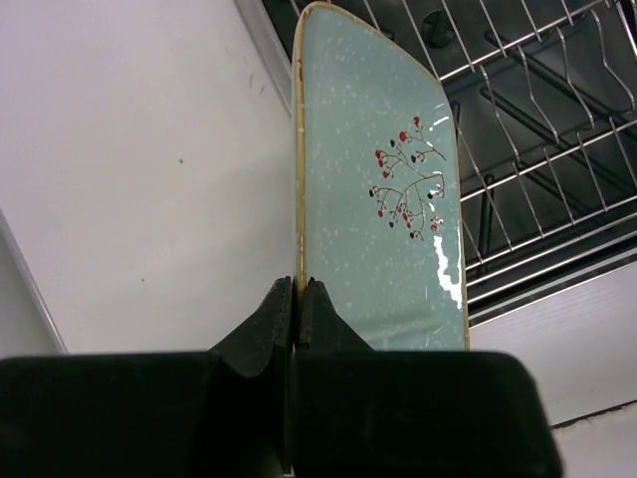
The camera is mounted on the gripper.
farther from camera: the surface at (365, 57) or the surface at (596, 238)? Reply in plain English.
Between the surface at (596, 238) and the surface at (365, 57), the one that lies farther from the camera is the surface at (596, 238).
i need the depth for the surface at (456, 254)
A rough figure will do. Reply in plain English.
The camera sees the surface at (456, 254) at a depth of 0.24 m.
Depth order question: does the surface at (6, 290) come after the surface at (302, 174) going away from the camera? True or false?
true
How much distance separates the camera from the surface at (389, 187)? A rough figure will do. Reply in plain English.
In this image, the depth of the surface at (389, 187) is roughly 0.21 m.
